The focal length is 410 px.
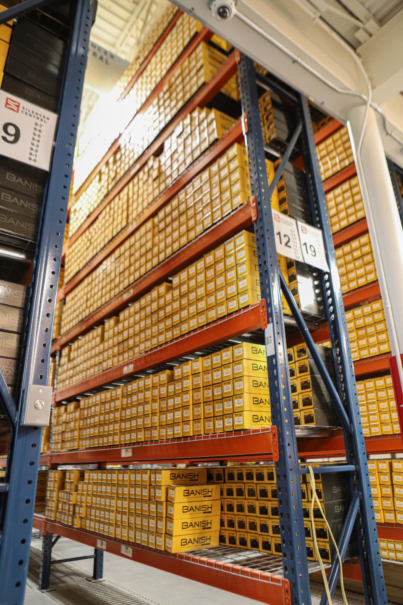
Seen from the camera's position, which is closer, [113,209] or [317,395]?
[317,395]

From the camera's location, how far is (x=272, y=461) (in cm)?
251

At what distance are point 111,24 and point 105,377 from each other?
710cm

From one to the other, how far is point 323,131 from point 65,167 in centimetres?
358

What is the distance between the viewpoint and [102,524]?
3633 millimetres

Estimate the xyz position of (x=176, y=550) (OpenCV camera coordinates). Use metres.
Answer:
(-0.16, 1.58, 2.63)

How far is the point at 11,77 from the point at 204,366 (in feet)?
6.51

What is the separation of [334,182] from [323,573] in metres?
3.55

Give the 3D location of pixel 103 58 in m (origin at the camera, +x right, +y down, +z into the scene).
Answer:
(-0.98, -2.43, 4.11)

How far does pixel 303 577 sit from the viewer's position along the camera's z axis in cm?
188

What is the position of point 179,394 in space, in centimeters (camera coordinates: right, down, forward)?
(-16, 68, 306)

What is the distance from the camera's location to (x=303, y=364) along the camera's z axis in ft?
8.71

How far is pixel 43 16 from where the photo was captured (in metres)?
1.87

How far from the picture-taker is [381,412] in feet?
11.5

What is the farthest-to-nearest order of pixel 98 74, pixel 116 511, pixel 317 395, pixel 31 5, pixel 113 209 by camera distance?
pixel 113 209
pixel 98 74
pixel 116 511
pixel 317 395
pixel 31 5

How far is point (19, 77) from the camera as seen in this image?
5.48ft

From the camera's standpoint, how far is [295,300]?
2.80m

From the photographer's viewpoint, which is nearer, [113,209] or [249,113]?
[249,113]

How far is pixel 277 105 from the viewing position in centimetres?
333

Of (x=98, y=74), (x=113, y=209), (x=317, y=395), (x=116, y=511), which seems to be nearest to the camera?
(x=317, y=395)

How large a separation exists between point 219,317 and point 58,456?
3266mm

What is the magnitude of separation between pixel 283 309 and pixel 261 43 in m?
1.74
